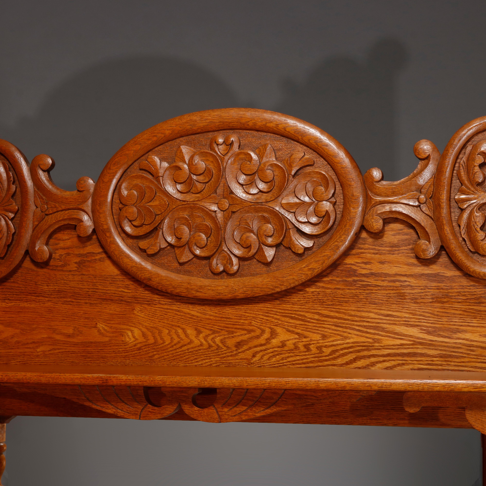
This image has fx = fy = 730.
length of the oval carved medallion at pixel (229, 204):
36.0 centimetres.
